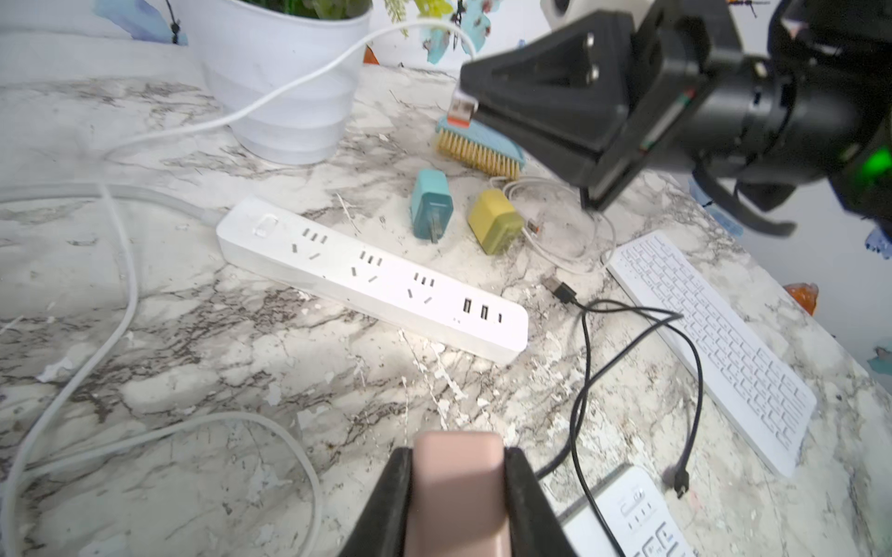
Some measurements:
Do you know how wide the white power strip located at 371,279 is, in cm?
Somewhere near 4.6 cm.
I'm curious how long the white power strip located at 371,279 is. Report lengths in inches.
Estimated 8.8 in.
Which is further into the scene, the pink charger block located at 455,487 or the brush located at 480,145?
The brush lies farther out.
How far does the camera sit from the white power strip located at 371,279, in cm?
The depth is 21.9 cm.
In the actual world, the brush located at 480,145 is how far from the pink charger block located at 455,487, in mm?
That's roughly 383 mm.
